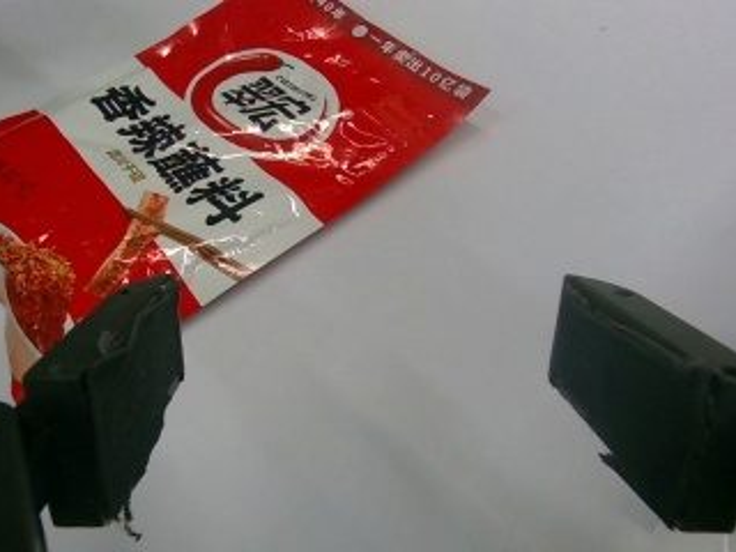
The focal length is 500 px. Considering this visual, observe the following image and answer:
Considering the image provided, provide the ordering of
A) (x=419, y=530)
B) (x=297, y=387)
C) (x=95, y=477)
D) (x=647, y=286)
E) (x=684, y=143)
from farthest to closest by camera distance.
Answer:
1. (x=684, y=143)
2. (x=647, y=286)
3. (x=297, y=387)
4. (x=419, y=530)
5. (x=95, y=477)

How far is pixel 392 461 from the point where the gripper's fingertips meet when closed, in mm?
75

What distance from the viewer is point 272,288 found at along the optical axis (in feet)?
0.636

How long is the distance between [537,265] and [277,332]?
106 mm

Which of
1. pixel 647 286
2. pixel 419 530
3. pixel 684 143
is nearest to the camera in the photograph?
pixel 419 530

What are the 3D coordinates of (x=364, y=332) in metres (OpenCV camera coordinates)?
(-0.002, 0.021, 0.187)

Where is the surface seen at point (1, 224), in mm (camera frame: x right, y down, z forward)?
(-141, -20, 180)

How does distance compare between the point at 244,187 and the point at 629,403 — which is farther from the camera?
the point at 244,187

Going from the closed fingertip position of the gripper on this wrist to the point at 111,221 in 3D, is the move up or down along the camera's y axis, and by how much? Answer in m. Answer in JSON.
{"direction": "up", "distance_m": 0.028}

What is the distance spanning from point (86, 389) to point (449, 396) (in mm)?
135

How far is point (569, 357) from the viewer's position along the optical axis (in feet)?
0.296

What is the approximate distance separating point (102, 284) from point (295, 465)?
0.093 meters

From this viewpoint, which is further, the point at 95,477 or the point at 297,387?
the point at 297,387

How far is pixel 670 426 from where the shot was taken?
0.235 ft

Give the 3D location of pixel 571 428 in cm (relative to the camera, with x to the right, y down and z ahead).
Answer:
(6.7, 5.1, 17.3)

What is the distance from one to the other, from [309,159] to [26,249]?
11.8 cm

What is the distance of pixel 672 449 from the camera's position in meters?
0.071

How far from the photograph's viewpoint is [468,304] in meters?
0.195

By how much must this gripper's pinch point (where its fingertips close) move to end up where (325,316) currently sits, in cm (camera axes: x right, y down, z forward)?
(-1.5, 0.9, 7.6)

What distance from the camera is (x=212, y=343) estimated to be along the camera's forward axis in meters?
0.180

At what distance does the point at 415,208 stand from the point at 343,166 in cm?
3.6

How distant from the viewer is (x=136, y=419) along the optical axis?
0.073 m

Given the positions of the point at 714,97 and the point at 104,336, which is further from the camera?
the point at 714,97

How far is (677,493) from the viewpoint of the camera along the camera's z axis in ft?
0.234

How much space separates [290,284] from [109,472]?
133 mm

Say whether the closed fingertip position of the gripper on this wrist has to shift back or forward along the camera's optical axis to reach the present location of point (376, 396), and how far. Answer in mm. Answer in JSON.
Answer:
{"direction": "forward", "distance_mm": 62}

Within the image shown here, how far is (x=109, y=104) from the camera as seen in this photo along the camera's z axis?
0.757 feet
